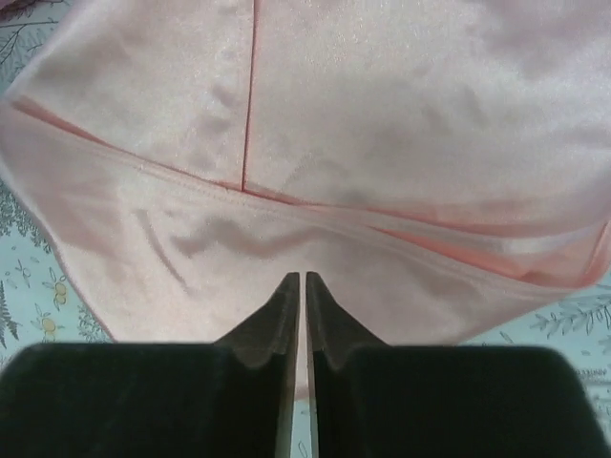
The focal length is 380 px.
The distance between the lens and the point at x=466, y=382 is 3.2 cm.
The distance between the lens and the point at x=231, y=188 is 20.0 cm.
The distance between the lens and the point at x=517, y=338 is 17.6 cm.
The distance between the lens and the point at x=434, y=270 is 17.8 cm.
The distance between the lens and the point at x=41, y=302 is 27.1 cm.
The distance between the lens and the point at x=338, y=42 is 16.7 cm.
